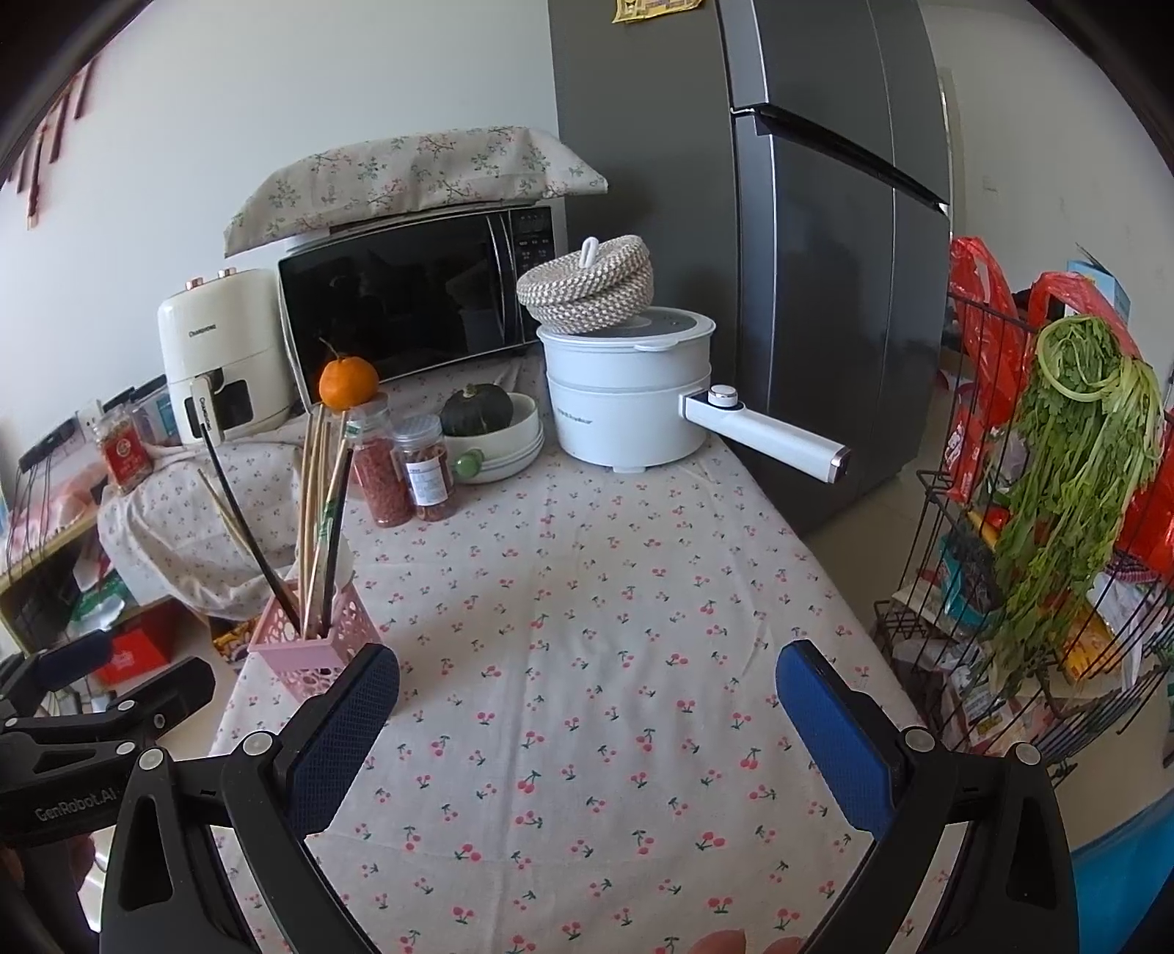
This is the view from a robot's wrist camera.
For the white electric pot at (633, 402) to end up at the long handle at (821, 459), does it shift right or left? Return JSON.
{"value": "right"}

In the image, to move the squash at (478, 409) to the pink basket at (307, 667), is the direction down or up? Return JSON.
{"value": "down"}

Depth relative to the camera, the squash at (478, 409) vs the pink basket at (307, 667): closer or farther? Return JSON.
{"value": "farther"}

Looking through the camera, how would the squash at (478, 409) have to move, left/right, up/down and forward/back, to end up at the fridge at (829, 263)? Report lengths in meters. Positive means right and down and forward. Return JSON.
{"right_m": 0.520, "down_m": -0.261, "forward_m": -0.001}

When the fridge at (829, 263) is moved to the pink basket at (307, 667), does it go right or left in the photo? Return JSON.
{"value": "left"}

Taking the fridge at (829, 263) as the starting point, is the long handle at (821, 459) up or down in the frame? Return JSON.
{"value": "down"}

